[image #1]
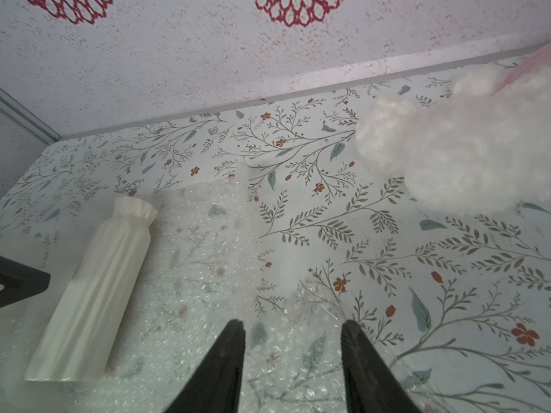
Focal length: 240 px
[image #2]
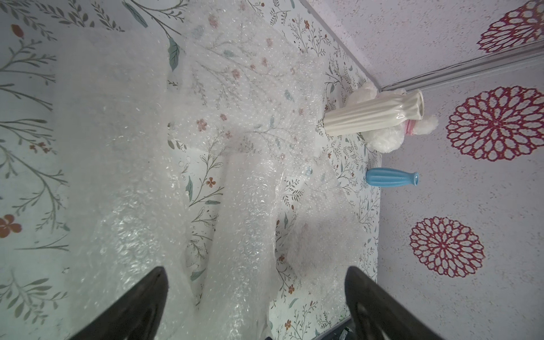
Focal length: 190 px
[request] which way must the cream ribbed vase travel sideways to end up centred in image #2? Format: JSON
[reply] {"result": "left"}
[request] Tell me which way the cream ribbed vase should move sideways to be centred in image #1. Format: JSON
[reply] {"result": "right"}
